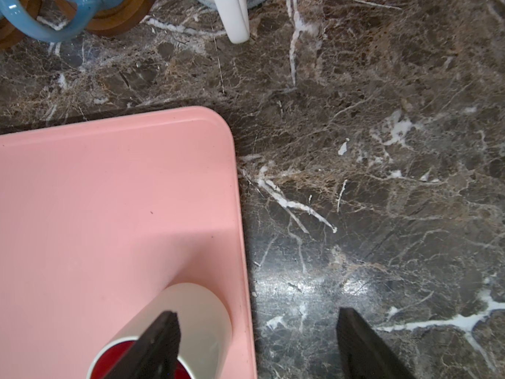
Q1. Tell me the horizontal and vertical moves to align the end effector with the brown disc near x=115, y=20. Answer in cm. Roughly is fine.
A1. The move is 13 centimetres to the left and 11 centimetres up.

Q2. How much more forward travel do the fingers need to be level with the brown disc near x=115, y=20, in cm? Roughly is fine.
A2. 21 centimetres.

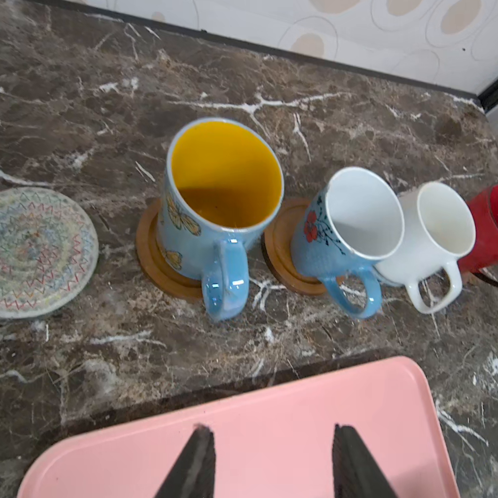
Q3. How much more forward travel do the fingers need to be level with the brown disc near x=167, y=279, in cm? Roughly is fine.
A3. 21 centimetres.

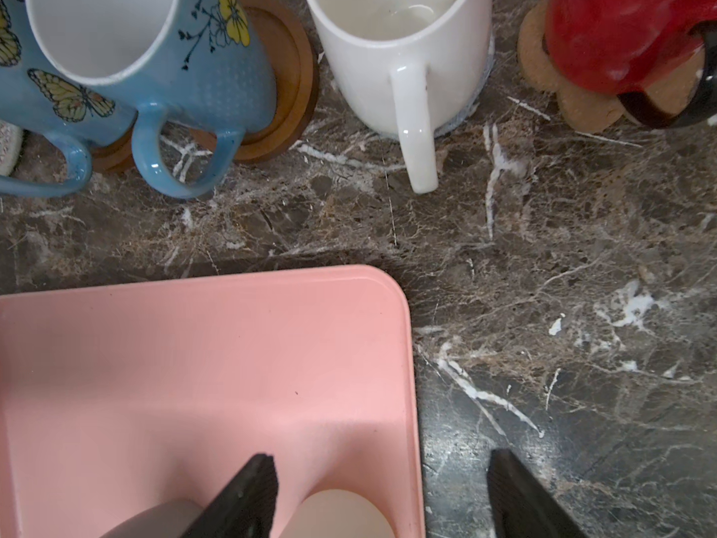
Q4. How much more forward travel do the fingers need to be level with the brown coaster near x=279, y=27, in cm? Roughly is fine.
A4. 22 centimetres.

